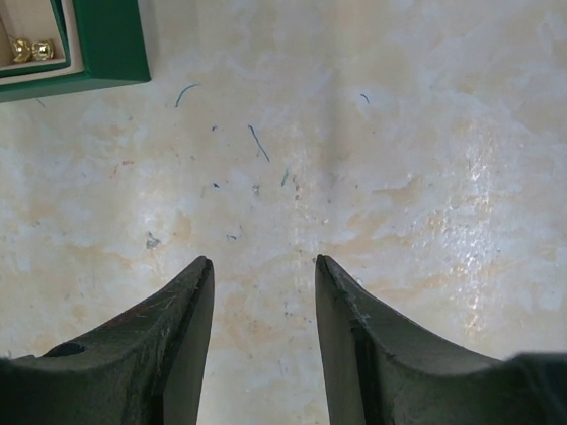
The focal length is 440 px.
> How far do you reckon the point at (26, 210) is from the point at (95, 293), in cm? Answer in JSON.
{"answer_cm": 7.7}
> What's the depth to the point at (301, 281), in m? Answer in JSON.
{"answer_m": 0.277}
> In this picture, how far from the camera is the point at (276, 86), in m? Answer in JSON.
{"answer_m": 0.250}
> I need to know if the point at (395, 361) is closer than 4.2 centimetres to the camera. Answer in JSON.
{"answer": false}
